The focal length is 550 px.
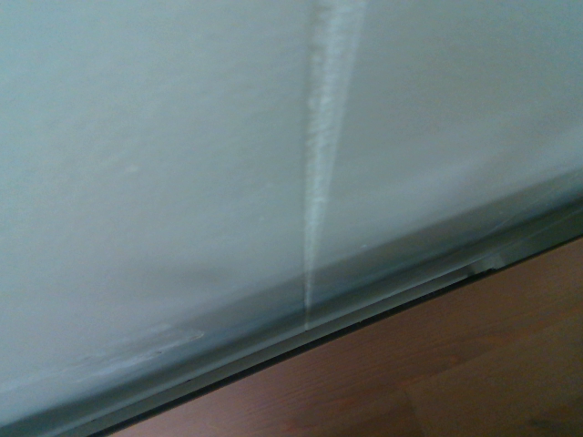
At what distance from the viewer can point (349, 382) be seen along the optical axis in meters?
0.334

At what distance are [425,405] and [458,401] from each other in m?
0.020

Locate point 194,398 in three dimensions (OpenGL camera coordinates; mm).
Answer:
(-59, -111, -333)

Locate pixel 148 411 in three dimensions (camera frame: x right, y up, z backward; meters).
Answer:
(-0.087, -0.121, -0.338)

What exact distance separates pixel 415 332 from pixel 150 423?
0.167m

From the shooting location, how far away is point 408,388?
0.334m

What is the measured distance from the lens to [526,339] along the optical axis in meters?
0.340

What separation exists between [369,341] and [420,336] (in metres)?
0.031

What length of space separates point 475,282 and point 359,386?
0.097m

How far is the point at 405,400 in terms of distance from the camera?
332 millimetres

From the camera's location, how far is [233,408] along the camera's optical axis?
0.330m

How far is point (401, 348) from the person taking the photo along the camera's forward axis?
0.339 meters

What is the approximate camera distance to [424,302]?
34.5 cm

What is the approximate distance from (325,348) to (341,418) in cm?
4.1

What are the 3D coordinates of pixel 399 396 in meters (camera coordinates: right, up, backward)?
(0.064, -0.110, -0.332)

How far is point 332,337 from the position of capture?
0.345m

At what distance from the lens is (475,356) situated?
1.108 feet

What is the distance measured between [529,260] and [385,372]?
11.5 centimetres
